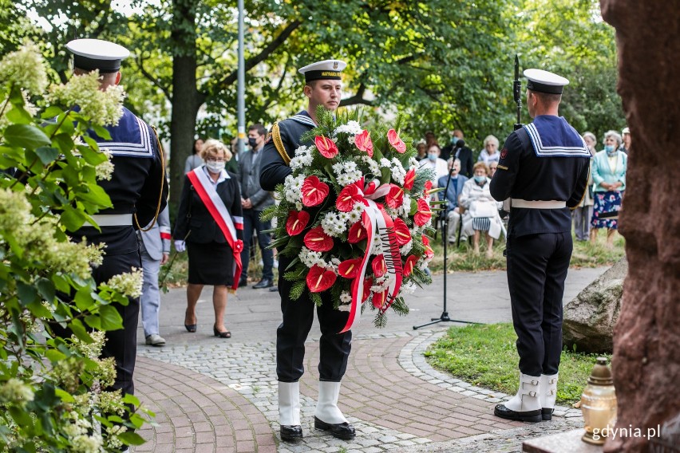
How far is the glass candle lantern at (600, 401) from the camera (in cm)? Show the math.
Endpoints: (598, 357), (598, 445)
True size ≈ 35.4 cm
Size in pixels = 445 - 357 = 88 px
Focal length ≈ 800 px
Distance = focal length × true size / size in pixels = 800 × 35.4 / 88 = 321.8 cm
